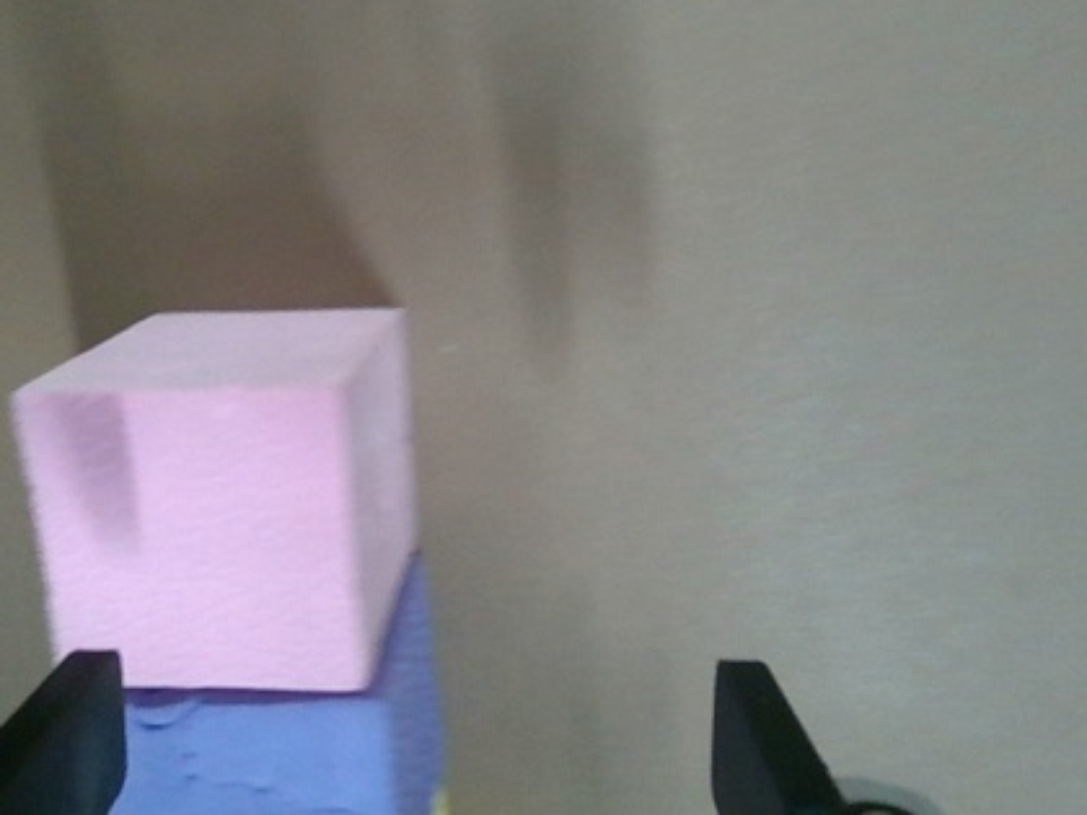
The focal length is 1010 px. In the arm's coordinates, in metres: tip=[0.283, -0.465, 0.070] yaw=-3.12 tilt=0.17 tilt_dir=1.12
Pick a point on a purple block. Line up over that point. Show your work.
Purple block: at (285, 813)
Where the gripper would land: (468, 508)
Offset right in the picture ≈ -0.032 m
Offset up in the picture ≈ -0.042 m
Picture right, in the arm's axes = (cos(yaw), sin(yaw)) = (cos(-3.12), sin(-3.12)) = (-1.000, -0.022)
Picture up, in the arm's axes = (-sin(yaw), cos(yaw)) = (0.022, -1.000)
Move = offset right × picture right + offset up × picture up = -0.032 × (-1.000, -0.022) + (-0.042) × (0.022, -1.000) = (0.031, 0.043) m
New position = tip + move = (0.283, -0.465) + (0.031, 0.043) = (0.314, -0.422) m
Distance to move = √(0.031² + 0.043²) = 0.053 m
Lined up before moving (within 0.02 m)? 0.053 ≥ 0.02, so no
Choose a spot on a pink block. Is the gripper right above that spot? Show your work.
Pink block: at (223, 500)
Where the gripper would land: (468, 508)
Offset right in the picture ≈ -0.036 m
Offset up in the picture ≈ 0.030 m
Picture right, in the arm's axes = (cos(yaw), sin(yaw)) = (cos(-3.12), sin(-3.12)) = (-1.000, -0.022)
Picture up, in the arm's axes = (-sin(yaw), cos(yaw)) = (0.022, -1.000)
Move = offset right × picture right + offset up × picture up = -0.036 × (-1.000, -0.022) + 0.030 × (0.022, -1.000) = (0.037, -0.029) m
New position = tip + move = (0.283, -0.465) + (0.037, -0.029) = (0.320, -0.494) m
Distance to move = √(0.037² + (-0.029)²) = 0.047 m
Lined up (within 0.02 m)? 0.047 ≥ 0.02, so no
